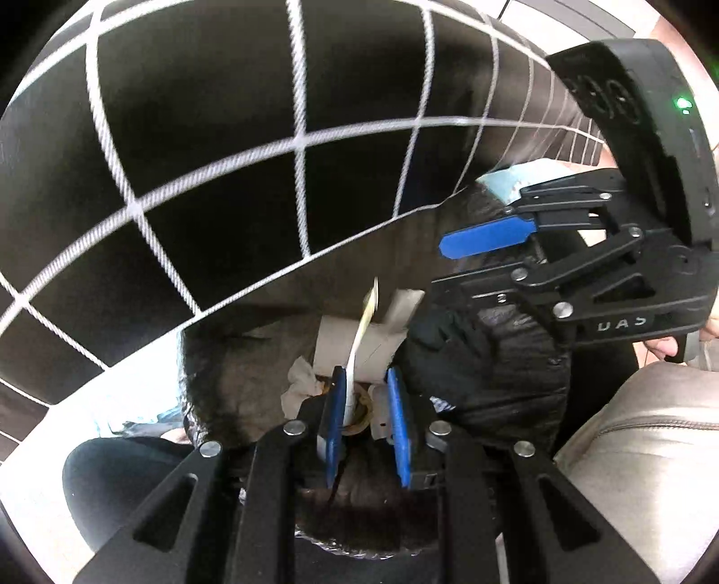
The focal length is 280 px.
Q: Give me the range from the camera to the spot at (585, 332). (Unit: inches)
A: 2.6 inches.
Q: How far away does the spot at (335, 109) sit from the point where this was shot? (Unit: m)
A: 0.061 meters.
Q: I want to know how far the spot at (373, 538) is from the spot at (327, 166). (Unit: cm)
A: 15.1 centimeters.
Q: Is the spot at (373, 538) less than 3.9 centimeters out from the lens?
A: Nope.
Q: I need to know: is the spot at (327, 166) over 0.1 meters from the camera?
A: Nope.
